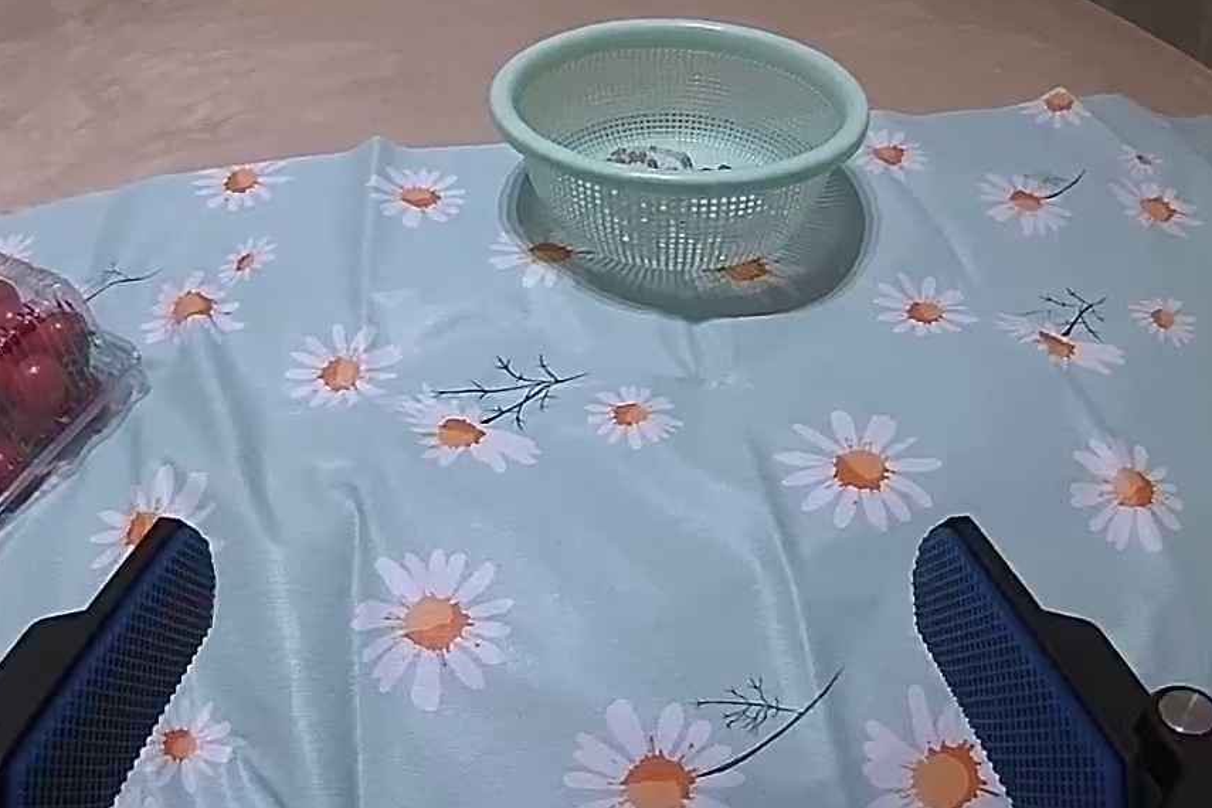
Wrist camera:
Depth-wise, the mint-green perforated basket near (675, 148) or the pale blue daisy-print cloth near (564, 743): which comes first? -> pale blue daisy-print cloth
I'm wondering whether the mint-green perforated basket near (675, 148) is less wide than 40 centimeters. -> yes
